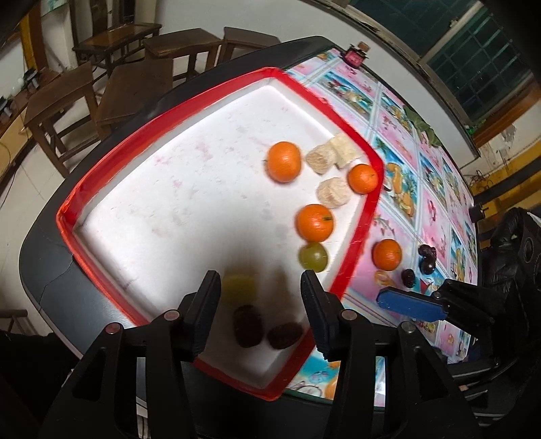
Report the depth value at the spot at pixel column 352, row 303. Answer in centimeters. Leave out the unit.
18.7
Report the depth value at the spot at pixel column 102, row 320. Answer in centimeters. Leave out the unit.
11.0
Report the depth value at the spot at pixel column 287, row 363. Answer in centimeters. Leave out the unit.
13.1
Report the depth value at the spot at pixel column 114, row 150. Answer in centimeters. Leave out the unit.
12.0
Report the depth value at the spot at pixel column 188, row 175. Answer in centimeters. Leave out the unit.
16.6
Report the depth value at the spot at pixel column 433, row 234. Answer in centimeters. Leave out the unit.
28.8
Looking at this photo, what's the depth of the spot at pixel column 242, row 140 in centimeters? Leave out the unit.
19.7
